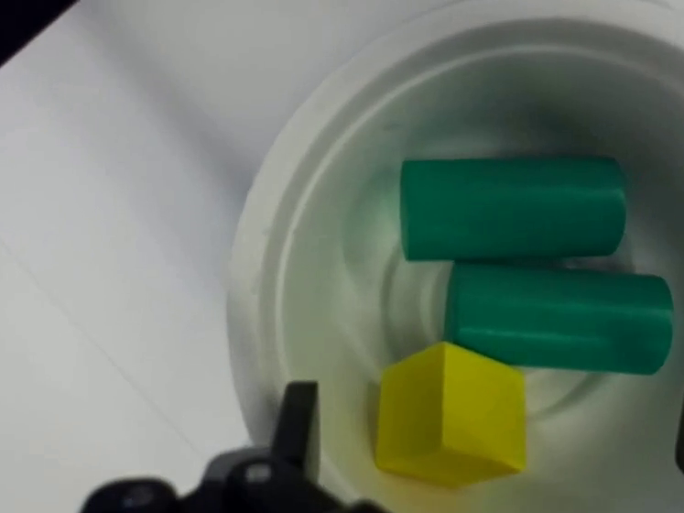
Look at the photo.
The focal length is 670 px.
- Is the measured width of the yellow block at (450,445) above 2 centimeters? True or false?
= true
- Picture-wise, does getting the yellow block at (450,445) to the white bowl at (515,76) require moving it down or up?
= up
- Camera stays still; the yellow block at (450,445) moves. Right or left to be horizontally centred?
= left
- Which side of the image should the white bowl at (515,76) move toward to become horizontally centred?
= left
